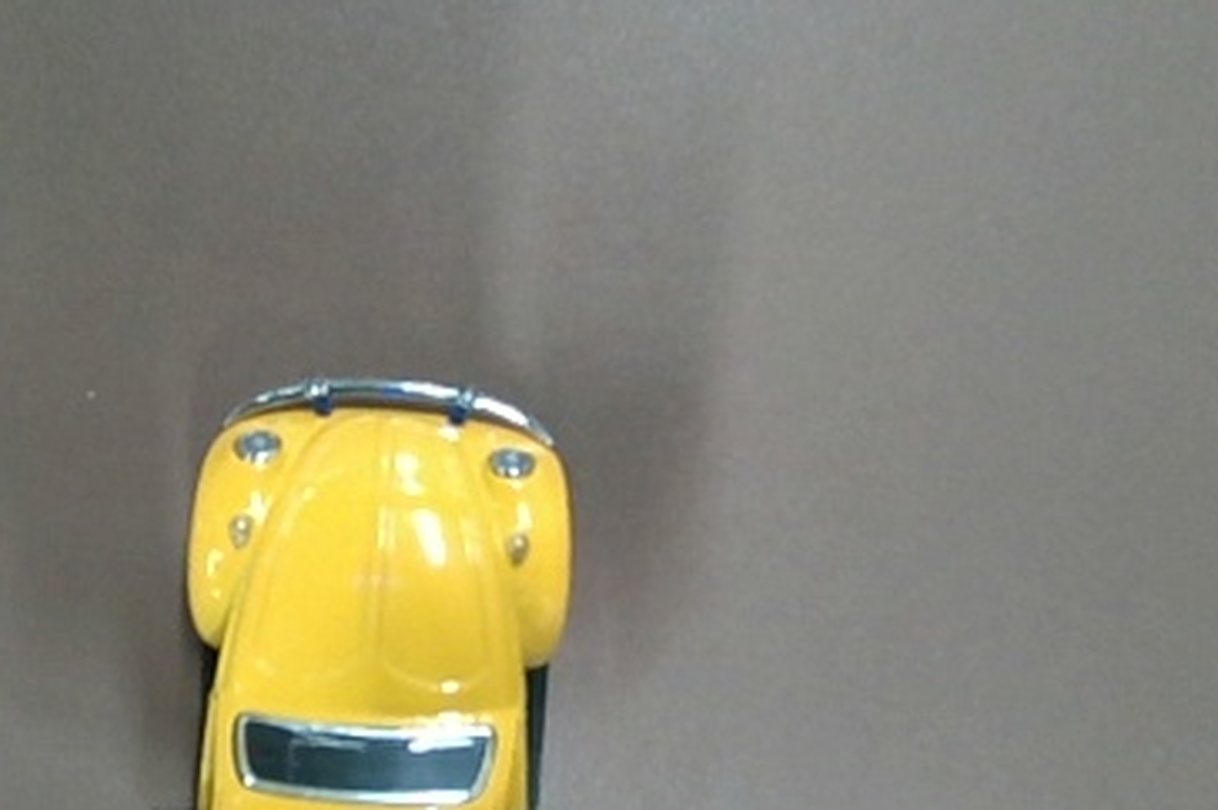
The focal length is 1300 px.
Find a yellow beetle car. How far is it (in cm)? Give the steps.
Pixel: (383, 523)
Edge pixels: (197, 795), (528, 801)
Apparent size = √((528 − 197)² + (801 − 795)²) = 331 px
Physical size ≈ 3.8 cm
Depth = focal length × physical size ÷ apparent size = 1300 × 3.8 ÷ 331 = 14.9 cm
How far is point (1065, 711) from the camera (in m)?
0.178
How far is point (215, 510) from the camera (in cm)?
15.6
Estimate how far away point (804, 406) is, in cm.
17.2
